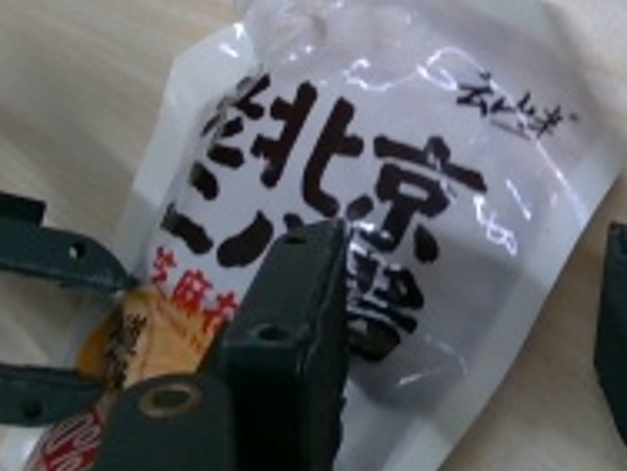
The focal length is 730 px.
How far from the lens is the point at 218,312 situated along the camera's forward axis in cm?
12.0

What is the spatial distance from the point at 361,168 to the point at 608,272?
0.147ft

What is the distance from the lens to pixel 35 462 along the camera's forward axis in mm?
138

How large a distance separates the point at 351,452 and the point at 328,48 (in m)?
0.066

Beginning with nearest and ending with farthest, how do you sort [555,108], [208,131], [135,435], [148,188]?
1. [135,435]
2. [555,108]
3. [208,131]
4. [148,188]

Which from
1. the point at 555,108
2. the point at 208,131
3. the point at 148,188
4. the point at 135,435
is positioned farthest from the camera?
the point at 148,188

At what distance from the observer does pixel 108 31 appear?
0.175m

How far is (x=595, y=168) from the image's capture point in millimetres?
106

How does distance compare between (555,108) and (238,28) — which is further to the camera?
(238,28)

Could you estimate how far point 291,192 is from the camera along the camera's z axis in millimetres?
121

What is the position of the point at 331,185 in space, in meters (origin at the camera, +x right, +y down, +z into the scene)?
(0.003, -0.008, 0.118)

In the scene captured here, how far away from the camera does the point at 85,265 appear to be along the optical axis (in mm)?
140

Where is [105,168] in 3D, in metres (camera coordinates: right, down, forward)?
(-0.045, -0.015, 0.167)

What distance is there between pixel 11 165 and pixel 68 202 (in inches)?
0.89

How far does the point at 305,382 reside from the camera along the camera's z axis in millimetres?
69

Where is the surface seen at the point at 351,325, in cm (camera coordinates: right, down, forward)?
(0.6, 1.4, 11.4)

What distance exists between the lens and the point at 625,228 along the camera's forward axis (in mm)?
97

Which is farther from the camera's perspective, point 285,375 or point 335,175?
point 335,175

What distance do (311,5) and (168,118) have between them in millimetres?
44

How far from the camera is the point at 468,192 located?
111 millimetres

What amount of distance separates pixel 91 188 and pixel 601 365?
0.378 feet

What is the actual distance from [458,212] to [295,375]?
52 mm

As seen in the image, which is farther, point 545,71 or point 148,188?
point 148,188
